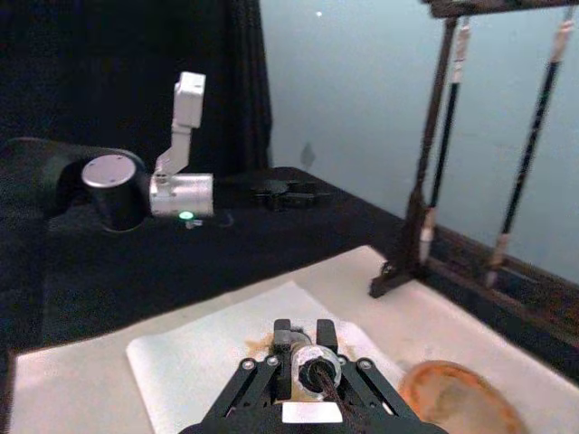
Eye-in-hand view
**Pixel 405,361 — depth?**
37.9 centimeters, roughly.

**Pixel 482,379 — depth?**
33.3 centimeters, roughly.

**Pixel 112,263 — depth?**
56.8 centimeters, roughly.

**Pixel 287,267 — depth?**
54.7 centimeters, roughly.

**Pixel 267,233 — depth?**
64.8 centimeters, roughly.

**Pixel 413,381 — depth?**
33.3 centimeters, roughly.

